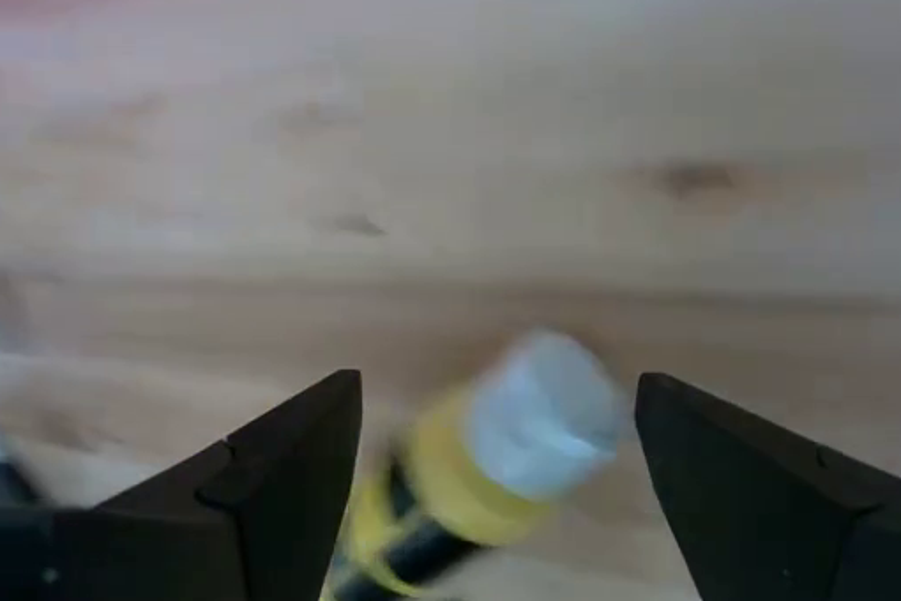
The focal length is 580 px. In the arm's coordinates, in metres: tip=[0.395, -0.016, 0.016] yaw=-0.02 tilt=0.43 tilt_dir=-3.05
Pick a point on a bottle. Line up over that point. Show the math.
Bottle: at (479, 488)
Going straight down, the gripper lands at: (541, 339)
Error right in the image ≈ -0.003 m
Error up in the image ≈ -0.021 m
Image right, in the arm's axes = (cos(yaw), sin(yaw)) = (cos(-0.02), sin(-0.02)) = (1.000, -0.020)
Image up, in the arm's axes = (-sin(yaw), cos(yaw)) = (0.020, 1.000)
Move = error right × image right + error up × image up = -0.003 × (1.000, -0.020) + (-0.021) × (0.020, 1.000) = (-0.003, -0.021) m
New position = tip + move = (0.395, -0.016) + (-0.003, -0.021) = (0.392, -0.037) m
Distance to move = √((-0.003)² + (-0.021)²) = 0.021 m
Lined up to begin with (within 0.02 m)? 0.021 ≥ 0.02, so no
